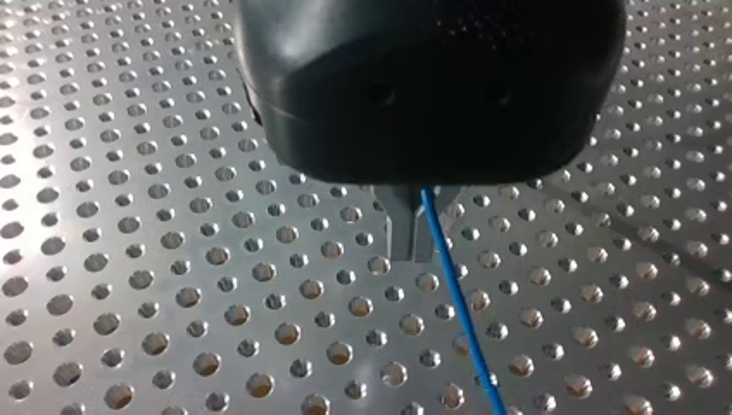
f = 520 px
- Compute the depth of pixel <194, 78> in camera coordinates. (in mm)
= 274
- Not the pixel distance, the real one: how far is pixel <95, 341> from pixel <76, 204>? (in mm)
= 66
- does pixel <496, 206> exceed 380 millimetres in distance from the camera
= No
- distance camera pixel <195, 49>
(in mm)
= 290
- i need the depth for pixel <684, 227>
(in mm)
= 228
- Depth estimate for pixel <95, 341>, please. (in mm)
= 182
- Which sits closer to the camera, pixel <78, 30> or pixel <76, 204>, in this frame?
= pixel <76, 204>
